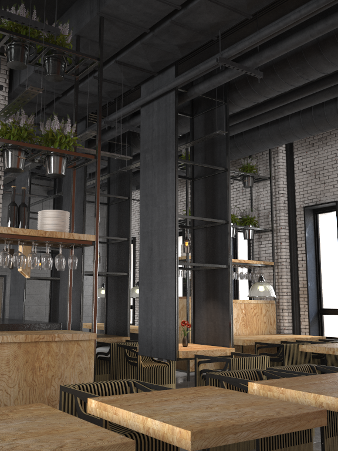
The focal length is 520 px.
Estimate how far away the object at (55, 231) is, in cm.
549.3
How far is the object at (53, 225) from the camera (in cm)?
550.6
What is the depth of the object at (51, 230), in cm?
549.7
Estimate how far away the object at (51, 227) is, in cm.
550.2
